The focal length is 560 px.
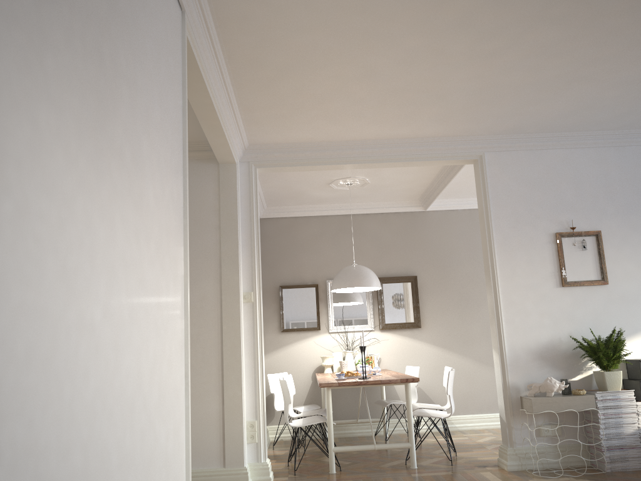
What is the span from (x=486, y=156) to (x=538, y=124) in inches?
19.3

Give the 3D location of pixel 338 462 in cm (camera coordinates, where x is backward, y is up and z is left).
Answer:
(-475, -182, -15)

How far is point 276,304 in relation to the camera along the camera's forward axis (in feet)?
22.2

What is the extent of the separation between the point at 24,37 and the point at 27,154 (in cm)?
23

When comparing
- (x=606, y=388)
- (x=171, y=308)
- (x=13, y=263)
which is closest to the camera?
(x=13, y=263)

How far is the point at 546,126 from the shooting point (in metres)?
4.69

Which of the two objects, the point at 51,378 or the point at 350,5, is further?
the point at 350,5

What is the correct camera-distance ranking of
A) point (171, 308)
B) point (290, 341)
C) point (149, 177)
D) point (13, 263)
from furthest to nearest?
1. point (290, 341)
2. point (171, 308)
3. point (149, 177)
4. point (13, 263)

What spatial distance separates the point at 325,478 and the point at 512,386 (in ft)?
5.59

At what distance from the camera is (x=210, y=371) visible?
4.40m

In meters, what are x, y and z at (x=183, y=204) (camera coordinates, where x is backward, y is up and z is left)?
(-2.51, 0.20, 0.62)

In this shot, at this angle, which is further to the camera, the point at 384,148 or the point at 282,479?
the point at 384,148

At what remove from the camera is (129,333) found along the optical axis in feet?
5.44

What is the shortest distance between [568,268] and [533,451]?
5.07 ft

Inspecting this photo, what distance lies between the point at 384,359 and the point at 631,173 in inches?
131

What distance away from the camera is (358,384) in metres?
4.68

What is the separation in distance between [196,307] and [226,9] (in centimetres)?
241

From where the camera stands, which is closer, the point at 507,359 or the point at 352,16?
the point at 352,16

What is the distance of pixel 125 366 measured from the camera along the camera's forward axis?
5.29ft

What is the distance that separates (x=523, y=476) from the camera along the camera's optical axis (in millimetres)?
4227

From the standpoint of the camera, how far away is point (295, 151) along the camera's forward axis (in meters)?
4.83

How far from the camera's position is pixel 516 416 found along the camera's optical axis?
178 inches

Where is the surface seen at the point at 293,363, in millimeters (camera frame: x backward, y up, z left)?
(-6638, -1366, 318)
